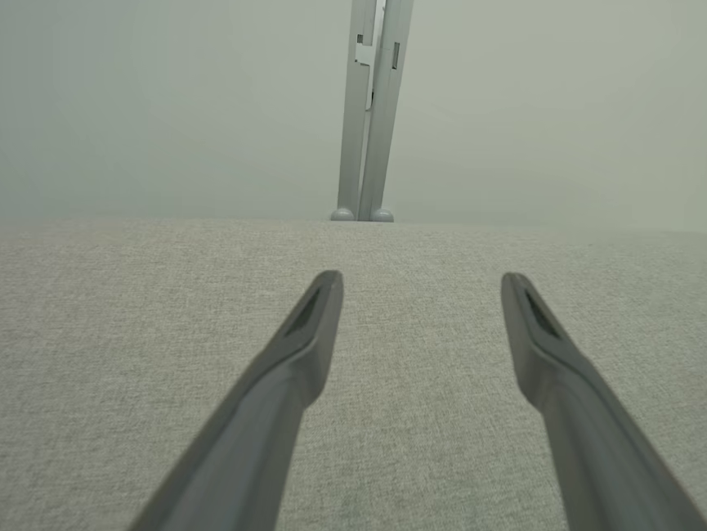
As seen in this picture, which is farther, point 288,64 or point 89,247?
point 288,64

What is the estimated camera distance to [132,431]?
0.18 meters

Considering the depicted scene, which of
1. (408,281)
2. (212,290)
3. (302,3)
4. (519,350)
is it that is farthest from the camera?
(302,3)

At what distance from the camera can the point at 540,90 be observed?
61.5cm

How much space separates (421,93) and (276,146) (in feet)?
0.77

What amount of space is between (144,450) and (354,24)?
1.807 ft

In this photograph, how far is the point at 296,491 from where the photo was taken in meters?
0.16

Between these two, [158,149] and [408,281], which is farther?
[158,149]

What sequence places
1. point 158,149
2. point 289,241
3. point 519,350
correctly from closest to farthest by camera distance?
point 519,350 → point 289,241 → point 158,149

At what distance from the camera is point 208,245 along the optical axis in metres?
0.31

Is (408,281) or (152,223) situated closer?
(408,281)

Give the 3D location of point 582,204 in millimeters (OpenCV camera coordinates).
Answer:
(465, -124, 752)

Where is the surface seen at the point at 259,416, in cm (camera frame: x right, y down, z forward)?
(-1.5, 2.5, 6.9)

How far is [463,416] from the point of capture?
19.0cm

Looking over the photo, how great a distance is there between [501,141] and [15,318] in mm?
655

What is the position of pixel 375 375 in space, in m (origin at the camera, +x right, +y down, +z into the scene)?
(0.012, 0.057, 0.209)

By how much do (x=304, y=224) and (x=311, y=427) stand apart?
0.697ft

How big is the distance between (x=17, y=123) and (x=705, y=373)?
0.79 meters

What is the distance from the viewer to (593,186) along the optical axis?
0.73 m

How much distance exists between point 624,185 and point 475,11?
471 millimetres

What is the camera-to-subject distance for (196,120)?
23.00 inches

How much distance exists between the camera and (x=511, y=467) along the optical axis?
6.66 inches

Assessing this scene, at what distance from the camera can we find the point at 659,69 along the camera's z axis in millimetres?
618
